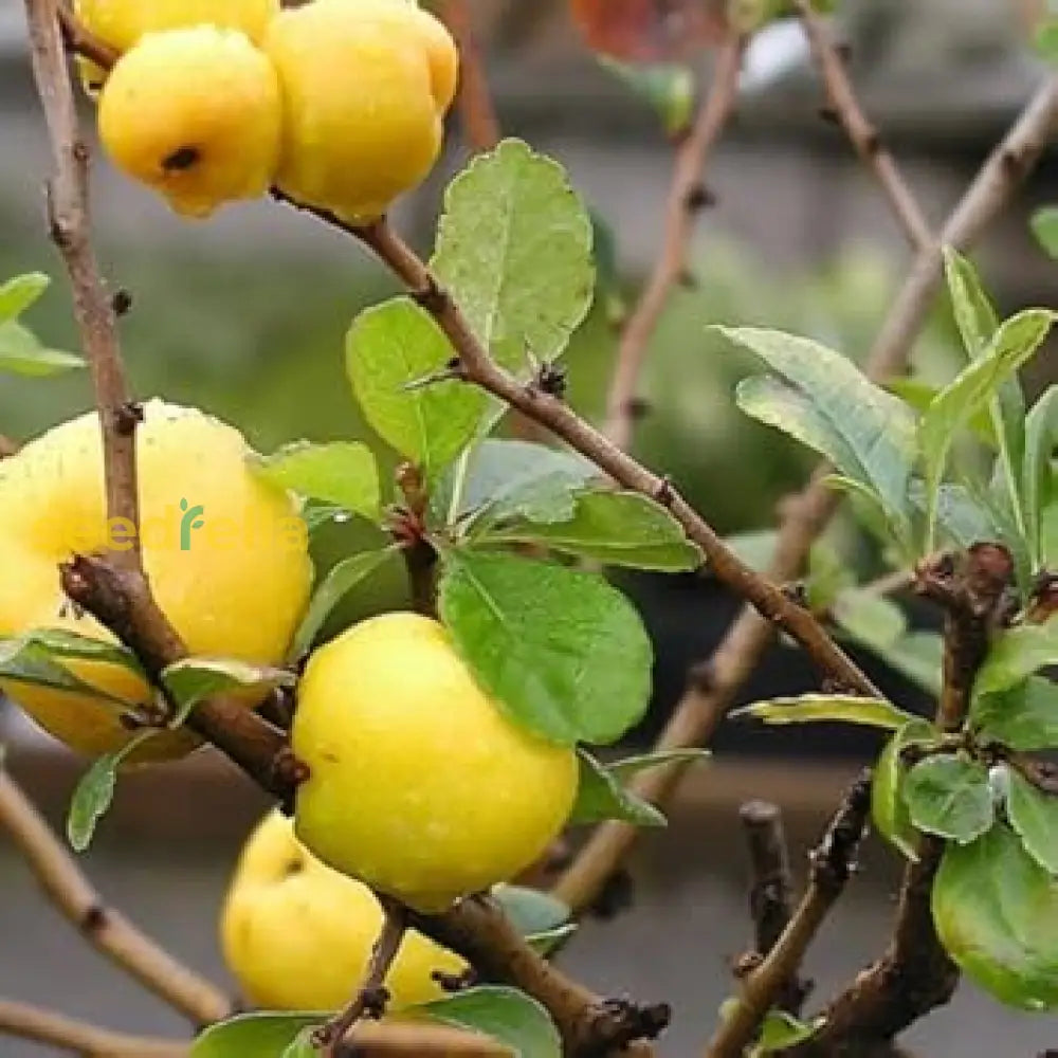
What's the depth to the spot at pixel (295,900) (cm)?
66.7
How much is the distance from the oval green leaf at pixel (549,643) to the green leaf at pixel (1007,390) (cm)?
8.4
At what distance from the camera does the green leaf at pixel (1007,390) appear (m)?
0.532
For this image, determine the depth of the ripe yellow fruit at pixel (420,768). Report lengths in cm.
49.2
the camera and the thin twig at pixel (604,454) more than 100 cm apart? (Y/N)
N
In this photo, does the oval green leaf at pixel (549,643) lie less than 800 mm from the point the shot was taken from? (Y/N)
Y
